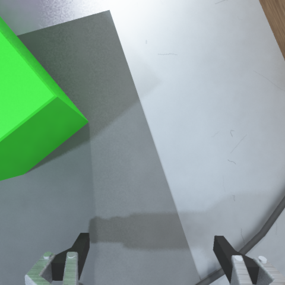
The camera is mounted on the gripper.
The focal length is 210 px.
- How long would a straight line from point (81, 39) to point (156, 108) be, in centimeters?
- Looks like 8.6 centimeters.
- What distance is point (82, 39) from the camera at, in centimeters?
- Looks like 17.6 centimeters.
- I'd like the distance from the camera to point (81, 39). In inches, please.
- Somewhere near 6.9 inches.
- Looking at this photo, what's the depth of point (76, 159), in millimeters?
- 173 millimeters, roughly.
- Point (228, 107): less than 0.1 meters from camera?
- Nope
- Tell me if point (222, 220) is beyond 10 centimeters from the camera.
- Yep
